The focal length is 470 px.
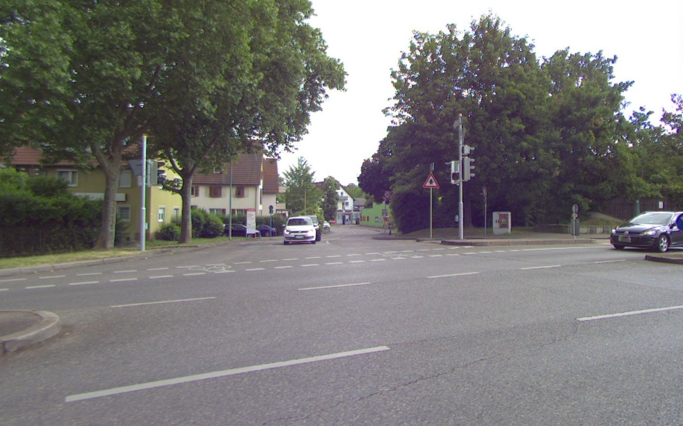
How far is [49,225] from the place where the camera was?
30.0 m

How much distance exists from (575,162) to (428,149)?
9.89 m

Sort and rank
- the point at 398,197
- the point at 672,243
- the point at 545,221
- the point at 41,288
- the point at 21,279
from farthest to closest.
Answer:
the point at 398,197 → the point at 545,221 → the point at 672,243 → the point at 21,279 → the point at 41,288

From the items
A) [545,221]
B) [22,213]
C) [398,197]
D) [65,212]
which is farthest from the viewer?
[398,197]

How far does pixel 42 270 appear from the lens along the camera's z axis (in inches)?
442

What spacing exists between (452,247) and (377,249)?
2581 millimetres

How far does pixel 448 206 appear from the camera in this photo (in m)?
55.1

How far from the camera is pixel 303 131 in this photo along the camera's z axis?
3058 centimetres

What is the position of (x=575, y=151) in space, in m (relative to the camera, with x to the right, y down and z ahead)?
(15.40, -3.85, 30.12)

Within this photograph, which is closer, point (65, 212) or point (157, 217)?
point (65, 212)

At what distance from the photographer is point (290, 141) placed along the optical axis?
31868 mm

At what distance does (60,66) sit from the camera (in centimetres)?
1597

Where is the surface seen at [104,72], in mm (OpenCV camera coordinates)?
(-8031, -4610, 16422)

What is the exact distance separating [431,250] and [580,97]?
22258mm

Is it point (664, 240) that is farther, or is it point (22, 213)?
point (22, 213)

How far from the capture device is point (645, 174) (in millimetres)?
31535

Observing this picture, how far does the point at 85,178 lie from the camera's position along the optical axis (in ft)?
134

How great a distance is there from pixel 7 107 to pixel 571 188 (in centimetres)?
3138

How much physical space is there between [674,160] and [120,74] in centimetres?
3501

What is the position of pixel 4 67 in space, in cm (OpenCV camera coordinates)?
(-1184, -494, 1719)

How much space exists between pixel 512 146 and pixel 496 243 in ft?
50.9

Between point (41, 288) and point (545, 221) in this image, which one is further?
point (545, 221)

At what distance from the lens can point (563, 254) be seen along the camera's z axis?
45.2 ft
